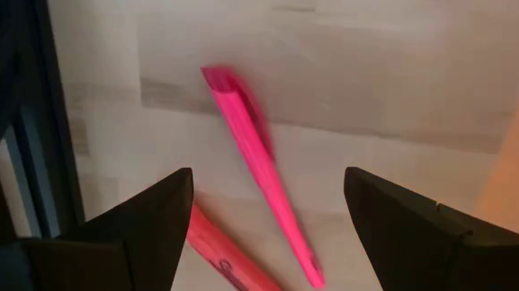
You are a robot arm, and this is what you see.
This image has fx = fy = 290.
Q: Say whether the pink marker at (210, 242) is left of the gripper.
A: yes
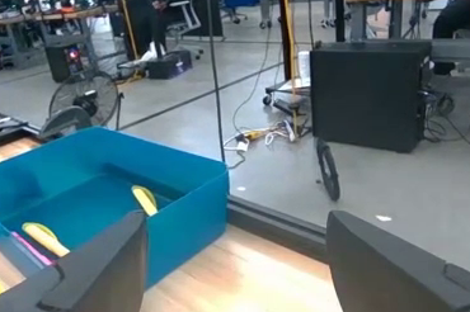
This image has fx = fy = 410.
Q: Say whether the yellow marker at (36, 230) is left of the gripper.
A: yes
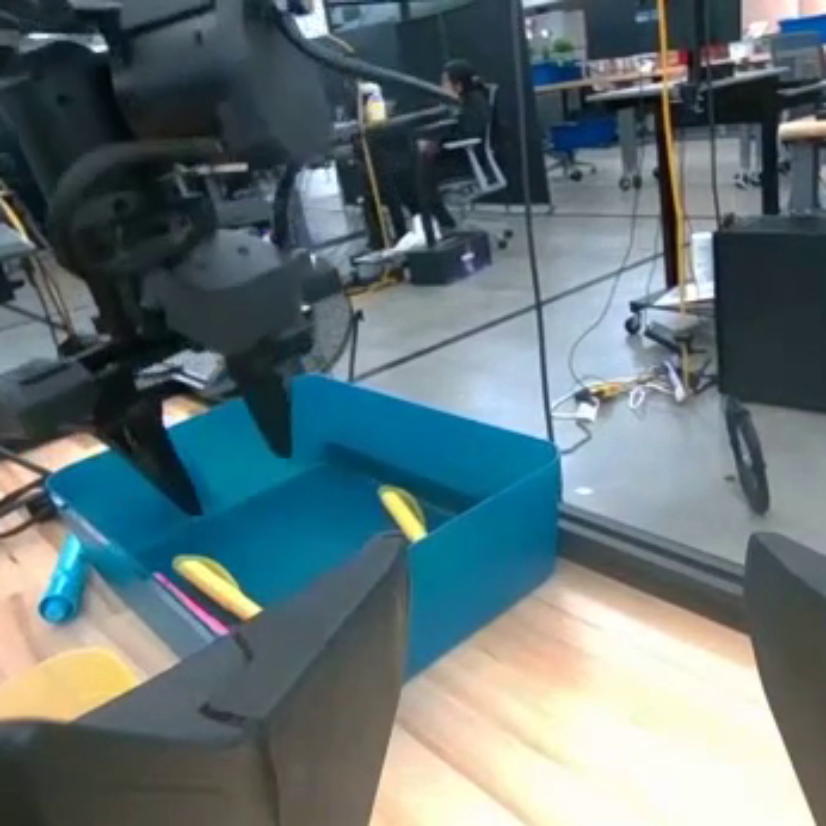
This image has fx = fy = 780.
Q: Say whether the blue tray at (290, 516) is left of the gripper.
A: yes
